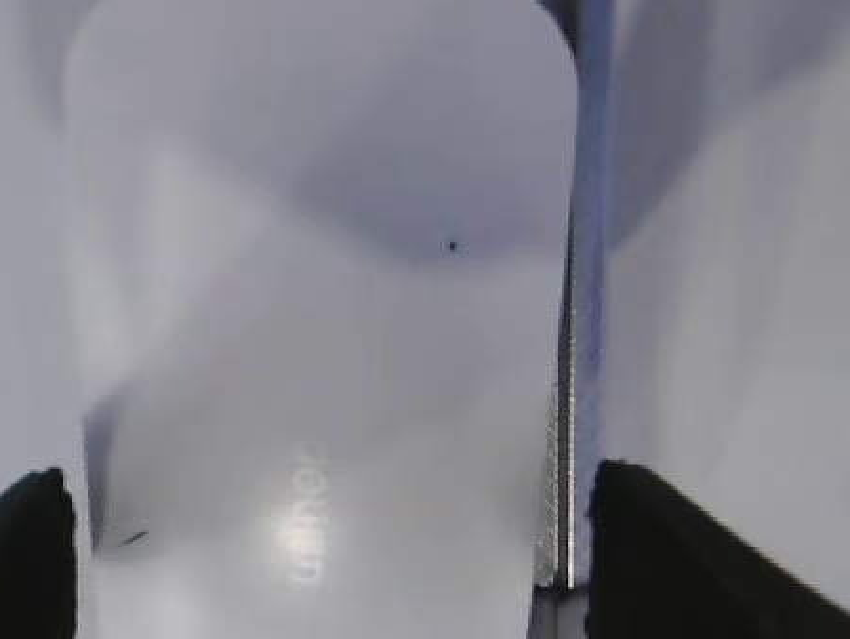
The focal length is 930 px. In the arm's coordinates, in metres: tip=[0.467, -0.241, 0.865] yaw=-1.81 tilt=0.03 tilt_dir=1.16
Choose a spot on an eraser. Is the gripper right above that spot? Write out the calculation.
Eraser: at (323, 344)
Spot straight below the gripper: (327, 508)
Gap right in the image ≈ 0.000 m
Gap up in the image ≈ 0.023 m
Image right, in the arm's axes = (cos(yaw), sin(yaw)) = (cos(-1.81), sin(-1.81)) = (-0.237, -0.972)
Image up, in the arm's axes = (-sin(yaw), cos(yaw)) = (0.972, -0.237)
Move = gap right × image right + gap up × image up = 0.000 × (-0.237, -0.972) + 0.023 × (0.972, -0.237) = (0.022, -0.005) m
New position = tip + move = (0.467, -0.241) + (0.022, -0.005) = (0.489, -0.246) m
Length of the move = √(0.022² + (-0.005)²) = 0.023 m
Lined up (within 0.02 m)? 0.023 ≥ 0.02, so no
